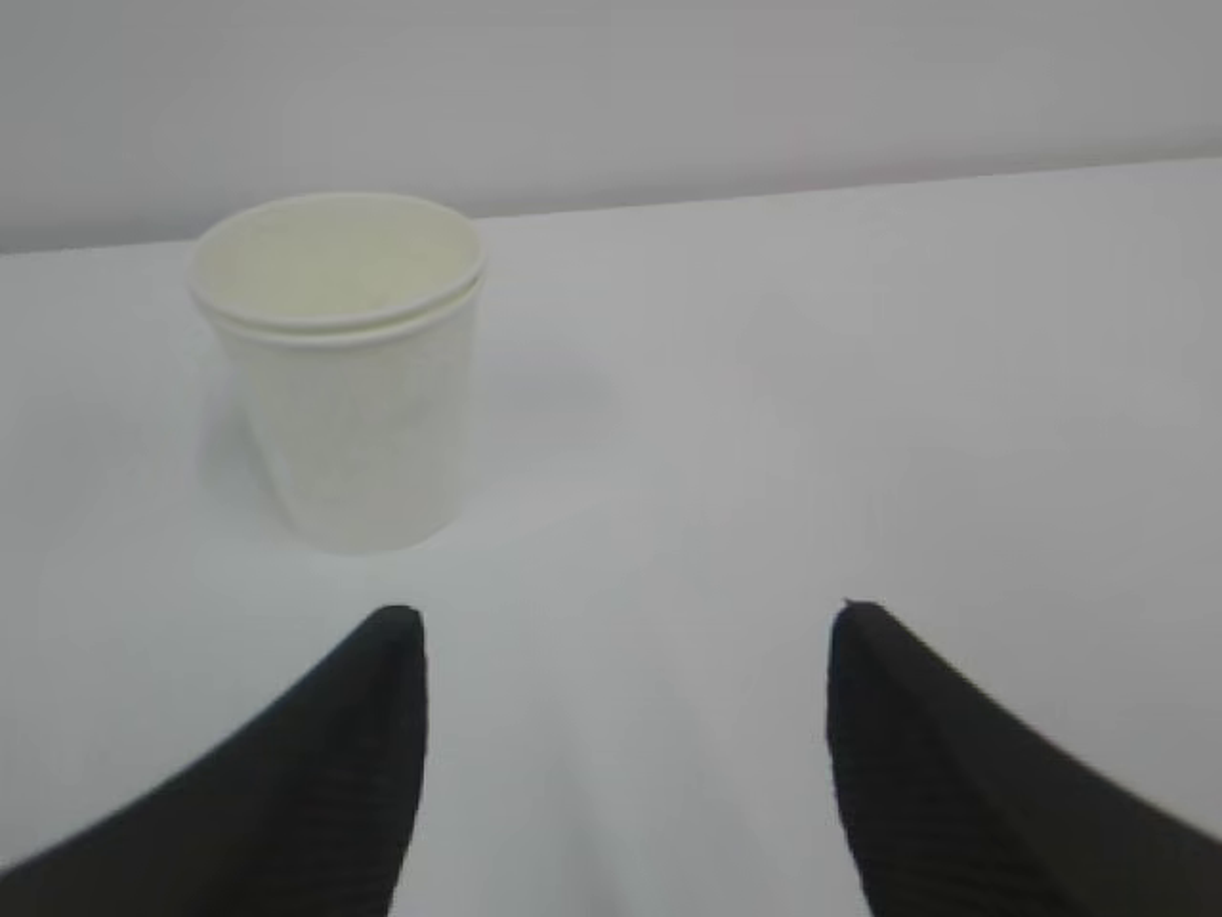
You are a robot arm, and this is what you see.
> Ignore everything else; how wide is the paper cup @ (342,383), in centimeters?
6.0
> Let me know the length of the paper cup @ (342,383). Use centimeters.
10.1
> Checking: how far is the paper cup @ (342,383) from my camera right now, in centimeters?
23.1
